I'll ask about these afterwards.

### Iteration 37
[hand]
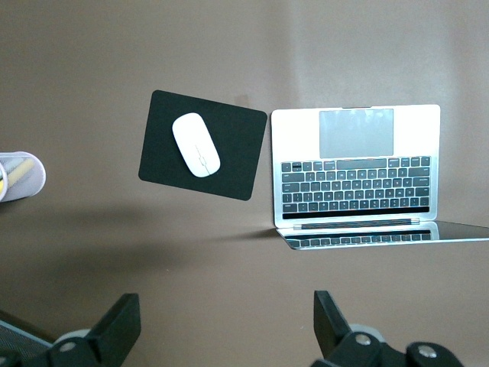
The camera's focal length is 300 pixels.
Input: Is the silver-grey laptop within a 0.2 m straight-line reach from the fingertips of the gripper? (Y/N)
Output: N
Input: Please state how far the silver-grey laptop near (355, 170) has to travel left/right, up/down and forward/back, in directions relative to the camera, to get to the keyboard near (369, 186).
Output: right 0.027 m, down 0.030 m, forward 0.004 m

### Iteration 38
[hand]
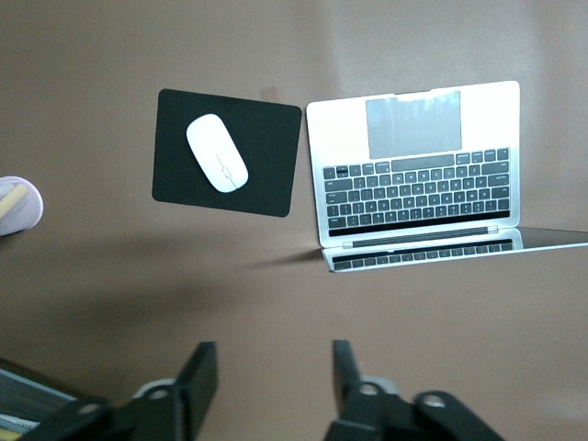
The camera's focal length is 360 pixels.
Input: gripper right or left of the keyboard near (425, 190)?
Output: left
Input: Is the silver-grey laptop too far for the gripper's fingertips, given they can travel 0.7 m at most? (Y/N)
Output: N
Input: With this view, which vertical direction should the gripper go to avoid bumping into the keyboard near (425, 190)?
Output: down
